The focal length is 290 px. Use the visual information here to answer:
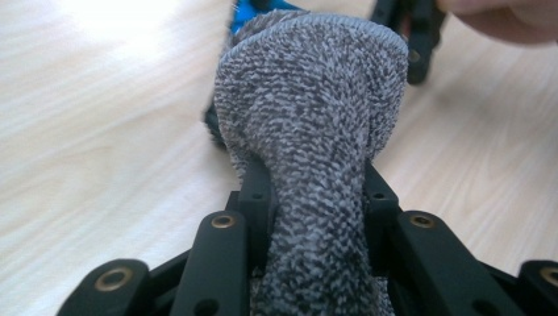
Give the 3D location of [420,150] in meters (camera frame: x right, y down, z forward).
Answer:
(0.106, -0.006, 0.213)

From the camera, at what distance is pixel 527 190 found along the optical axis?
0.22 meters

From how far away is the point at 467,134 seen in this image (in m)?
0.23

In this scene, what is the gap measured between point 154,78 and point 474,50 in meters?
0.29

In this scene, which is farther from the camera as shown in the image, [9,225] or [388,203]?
[9,225]

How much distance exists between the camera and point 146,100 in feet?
0.62

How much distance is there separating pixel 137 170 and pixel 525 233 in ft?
0.86

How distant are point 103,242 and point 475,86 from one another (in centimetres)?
31.0

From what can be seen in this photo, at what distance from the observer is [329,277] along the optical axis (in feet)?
0.21

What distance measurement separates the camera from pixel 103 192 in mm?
159

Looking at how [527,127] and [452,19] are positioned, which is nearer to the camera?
[527,127]

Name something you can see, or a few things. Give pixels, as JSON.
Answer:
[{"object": "grey cloth", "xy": [309, 132]}]

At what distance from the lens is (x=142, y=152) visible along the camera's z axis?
0.17 m

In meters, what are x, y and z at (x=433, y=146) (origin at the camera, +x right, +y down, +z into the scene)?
(0.118, -0.009, 0.217)

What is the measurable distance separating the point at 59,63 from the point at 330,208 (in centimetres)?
21.3

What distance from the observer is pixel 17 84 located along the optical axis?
0.579ft

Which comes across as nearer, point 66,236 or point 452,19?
point 66,236

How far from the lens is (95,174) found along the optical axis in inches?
6.41
